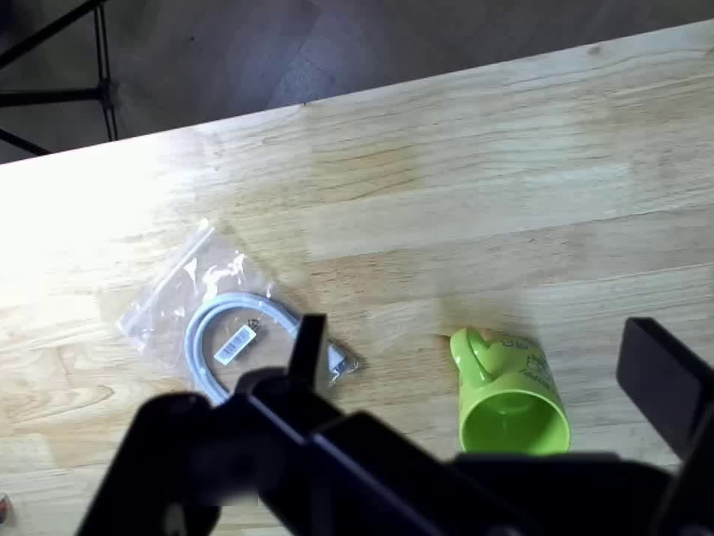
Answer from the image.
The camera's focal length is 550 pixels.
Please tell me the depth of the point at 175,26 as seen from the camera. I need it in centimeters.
135.2
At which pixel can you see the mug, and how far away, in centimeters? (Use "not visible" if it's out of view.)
510,384, 41.7 centimetres
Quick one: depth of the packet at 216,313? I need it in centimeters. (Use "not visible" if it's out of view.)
52.9
